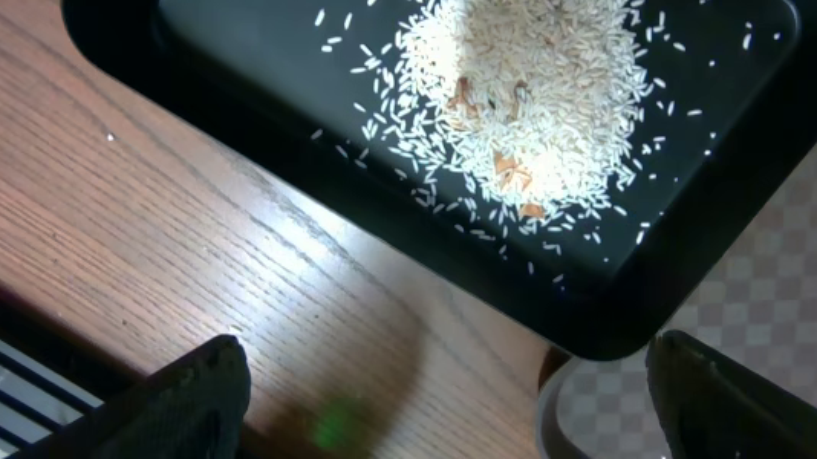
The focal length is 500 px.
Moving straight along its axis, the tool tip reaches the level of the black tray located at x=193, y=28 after 15.8cm.
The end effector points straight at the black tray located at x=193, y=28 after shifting 11.2cm to the left and 3.8cm up.
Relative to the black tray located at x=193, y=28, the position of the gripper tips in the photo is lower.
